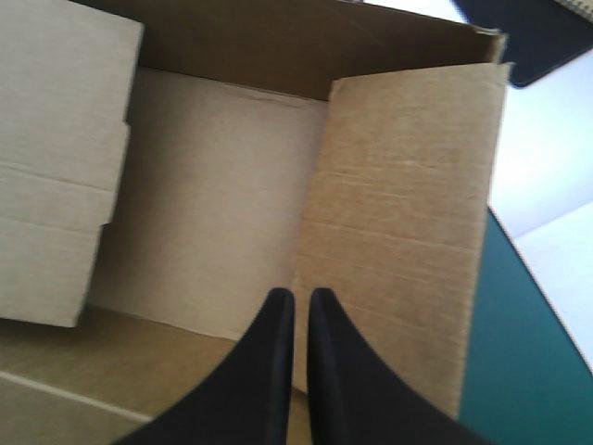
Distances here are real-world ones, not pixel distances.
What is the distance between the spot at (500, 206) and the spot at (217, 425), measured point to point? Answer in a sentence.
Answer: In the real scene, the spot at (500, 206) and the spot at (217, 425) are separated by 11.4 inches, point to point.
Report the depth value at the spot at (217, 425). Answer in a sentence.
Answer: Relative to the camera, the spot at (217, 425) sits at a depth of 2.5 inches.
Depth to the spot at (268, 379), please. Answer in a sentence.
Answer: Measured from the camera, the spot at (268, 379) is 3.0 inches away.
